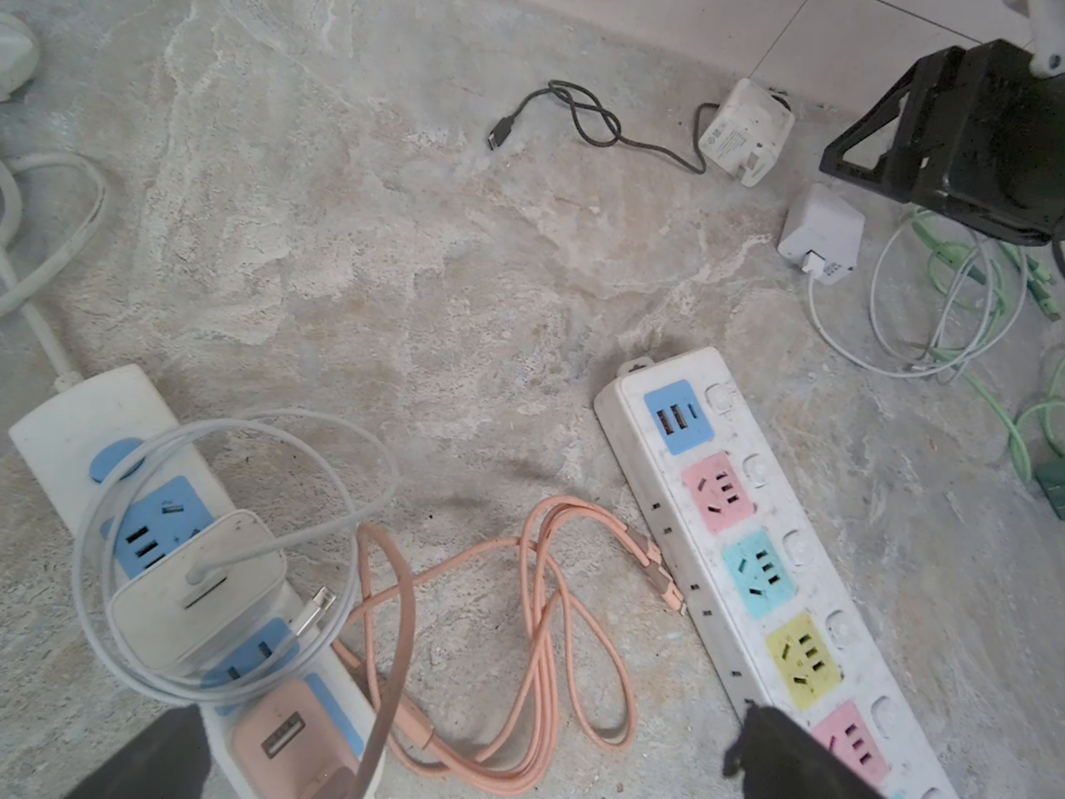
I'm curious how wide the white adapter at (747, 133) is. ~5.5 centimetres
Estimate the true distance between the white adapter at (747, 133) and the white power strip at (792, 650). ~33.6 centimetres
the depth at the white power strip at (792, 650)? ~28.4 centimetres
